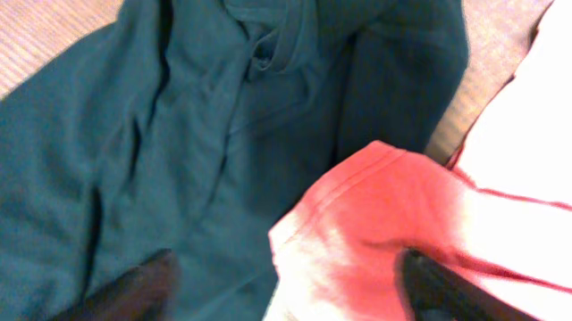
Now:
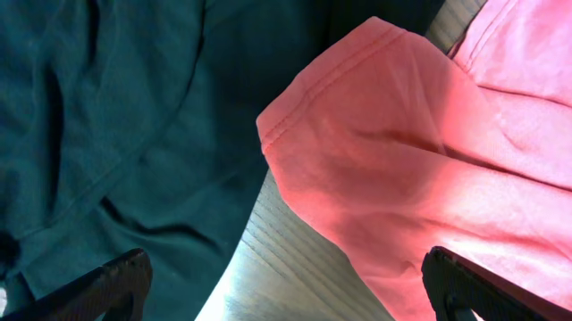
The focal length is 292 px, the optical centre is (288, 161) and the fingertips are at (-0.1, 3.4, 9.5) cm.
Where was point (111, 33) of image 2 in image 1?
[149, 154]
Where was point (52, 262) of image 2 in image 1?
out of view
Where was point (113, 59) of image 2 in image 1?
[149, 177]
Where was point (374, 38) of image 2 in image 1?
[376, 158]
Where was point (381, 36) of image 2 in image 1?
[383, 156]
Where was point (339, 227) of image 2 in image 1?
out of view
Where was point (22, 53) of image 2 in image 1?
[75, 173]
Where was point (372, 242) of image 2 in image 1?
out of view
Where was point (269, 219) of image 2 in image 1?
out of view
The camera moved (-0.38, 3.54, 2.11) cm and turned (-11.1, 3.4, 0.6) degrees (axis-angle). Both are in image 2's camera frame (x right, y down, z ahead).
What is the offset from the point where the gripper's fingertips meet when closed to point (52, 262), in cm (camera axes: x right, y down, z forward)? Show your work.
In image 1: out of view, so can't triangulate
Depth by eye ≈ 18.6 cm
Right of the camera ≈ -15.3 cm
Down from the camera ≈ 6.6 cm
From the fingertips = (right, down, depth) − fingertips = (-15.3, 6.6, 18.6) − (-0.1, 3.4, 9.5) = (-15.2, 3.2, 9.1) cm
Between the fingers? no
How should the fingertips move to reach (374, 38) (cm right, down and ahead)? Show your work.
In image 1: (376, 158)
Lens distortion: small
With the camera's turn undone = (376, 158) rotated by (11.1, -3.4, -0.6) degrees = (359, 100)
Shift in y = 100 − 38 = 62 px
Pixels from centre = 100 − 161 = -61 px
Depth = (focal length × move down − pixels from centre × move ahead) / shift = (292 × 3.54 − (-61) × 2.11) / 62 = (1033.68 − (-128.71)) / 62 = 1162.39 / 62 = 18.7 cm
Right of the camera = (x − centre x) × depth / focal length = (374 − 288) × 18.7 / 292 = 5.5 cm
Down from the camera = (y − centre y) × depth / focal length = (38 − 161) × 18.7 / 292 = -7.9 cm
From the fingertips = (right, down, depth) − fingertips = (5.5, -7.9, 18.7) − (-0.1, 3.4, 9.5) = (5.6, -11.3, 9.2) cm
Between the fingers? no
